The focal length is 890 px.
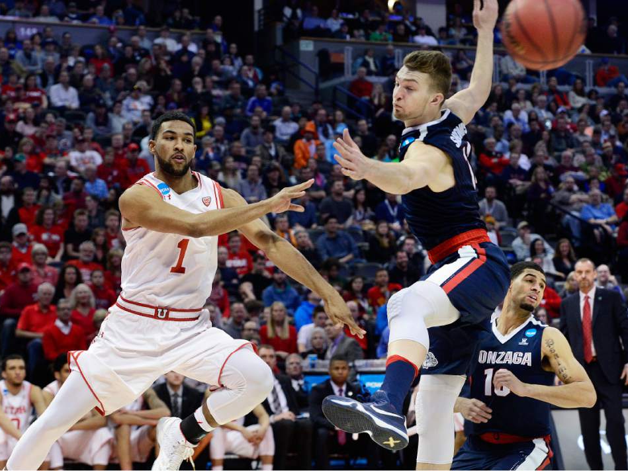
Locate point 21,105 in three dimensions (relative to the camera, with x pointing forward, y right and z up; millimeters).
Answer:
(14525, -4752, 2113)

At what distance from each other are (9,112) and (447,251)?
36.9 ft

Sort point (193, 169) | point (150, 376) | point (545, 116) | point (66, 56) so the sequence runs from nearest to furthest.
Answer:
point (150, 376) → point (193, 169) → point (66, 56) → point (545, 116)

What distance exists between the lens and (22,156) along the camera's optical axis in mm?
13158

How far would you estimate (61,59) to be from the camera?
1611 centimetres

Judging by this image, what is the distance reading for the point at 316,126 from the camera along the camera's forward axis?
16.7m

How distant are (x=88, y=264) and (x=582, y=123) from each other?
12049 mm

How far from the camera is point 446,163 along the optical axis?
14.6 ft

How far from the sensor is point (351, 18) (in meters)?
22.4

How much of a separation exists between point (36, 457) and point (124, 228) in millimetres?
1355

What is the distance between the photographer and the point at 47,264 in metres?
11.0

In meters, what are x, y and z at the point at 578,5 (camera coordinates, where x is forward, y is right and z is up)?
(6.09, 1.80, 1.57)

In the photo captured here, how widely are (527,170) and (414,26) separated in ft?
22.1

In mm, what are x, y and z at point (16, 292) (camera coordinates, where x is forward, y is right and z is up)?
(10267, -3412, -650)

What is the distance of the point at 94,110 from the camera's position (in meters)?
15.1

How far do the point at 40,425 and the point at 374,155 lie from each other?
12.3 m

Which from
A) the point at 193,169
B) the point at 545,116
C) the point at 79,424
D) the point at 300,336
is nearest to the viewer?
the point at 79,424

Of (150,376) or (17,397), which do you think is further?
(17,397)

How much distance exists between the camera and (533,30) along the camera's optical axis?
5.66 m

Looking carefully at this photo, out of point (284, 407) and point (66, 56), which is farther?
point (66, 56)

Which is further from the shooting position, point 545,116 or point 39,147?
point 545,116

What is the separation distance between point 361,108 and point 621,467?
11508 millimetres

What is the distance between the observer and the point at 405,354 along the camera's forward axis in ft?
13.5
